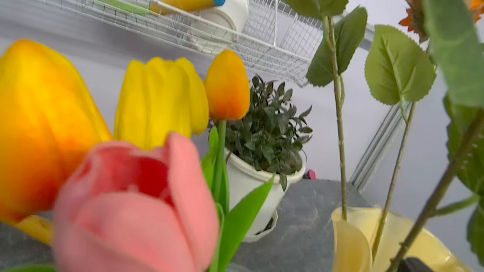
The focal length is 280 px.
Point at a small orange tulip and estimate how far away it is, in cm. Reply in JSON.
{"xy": [227, 86], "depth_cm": 17.9}
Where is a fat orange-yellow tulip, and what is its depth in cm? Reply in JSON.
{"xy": [34, 128], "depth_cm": 6.6}
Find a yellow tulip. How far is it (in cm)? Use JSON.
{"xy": [158, 103], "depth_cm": 11.6}
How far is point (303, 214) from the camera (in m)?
0.616
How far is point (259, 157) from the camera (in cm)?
41.8
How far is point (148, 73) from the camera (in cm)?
11.7
